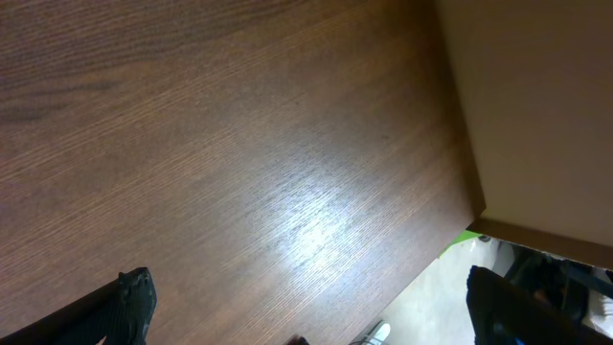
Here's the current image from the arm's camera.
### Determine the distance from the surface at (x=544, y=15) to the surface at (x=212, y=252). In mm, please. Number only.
414

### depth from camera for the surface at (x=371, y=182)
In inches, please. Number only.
14.8

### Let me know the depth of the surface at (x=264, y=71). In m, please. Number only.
0.297

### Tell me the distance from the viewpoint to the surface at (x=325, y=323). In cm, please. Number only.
36.8

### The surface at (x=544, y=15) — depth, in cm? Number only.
32.0

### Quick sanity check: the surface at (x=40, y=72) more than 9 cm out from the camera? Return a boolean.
true

